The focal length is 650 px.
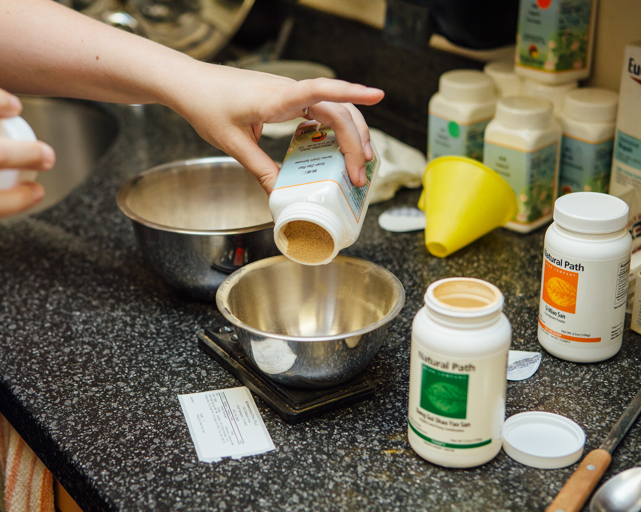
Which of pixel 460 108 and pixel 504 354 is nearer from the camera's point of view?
pixel 504 354

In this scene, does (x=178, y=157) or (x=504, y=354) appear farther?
(x=178, y=157)

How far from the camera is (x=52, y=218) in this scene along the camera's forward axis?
1166 mm

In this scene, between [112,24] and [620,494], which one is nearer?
[620,494]

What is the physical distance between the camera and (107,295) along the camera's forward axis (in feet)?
3.05

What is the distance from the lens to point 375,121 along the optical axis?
143 centimetres

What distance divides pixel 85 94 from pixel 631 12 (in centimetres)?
80

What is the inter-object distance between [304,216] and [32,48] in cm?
49

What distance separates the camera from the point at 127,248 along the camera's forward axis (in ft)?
3.49

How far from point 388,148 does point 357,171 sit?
0.54 m

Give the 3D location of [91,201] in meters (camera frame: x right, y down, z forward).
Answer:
(-0.43, -0.10, 1.22)

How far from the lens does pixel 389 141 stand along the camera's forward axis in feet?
4.04

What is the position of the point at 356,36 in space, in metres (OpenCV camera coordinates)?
(0.08, -0.48, 1.43)

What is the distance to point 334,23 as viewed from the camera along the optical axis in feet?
4.84

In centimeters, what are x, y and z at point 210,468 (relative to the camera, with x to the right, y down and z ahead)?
(-11, 20, 62)

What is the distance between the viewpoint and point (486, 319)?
0.53 meters

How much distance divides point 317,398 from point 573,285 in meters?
0.29

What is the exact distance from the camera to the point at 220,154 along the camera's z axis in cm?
140

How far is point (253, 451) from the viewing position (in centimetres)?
63

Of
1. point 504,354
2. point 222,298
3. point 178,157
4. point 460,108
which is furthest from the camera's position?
point 178,157

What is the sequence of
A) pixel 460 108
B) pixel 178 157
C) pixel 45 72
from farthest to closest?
pixel 178 157 > pixel 460 108 > pixel 45 72

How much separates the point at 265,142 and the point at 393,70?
0.31 m

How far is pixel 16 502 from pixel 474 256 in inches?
27.4
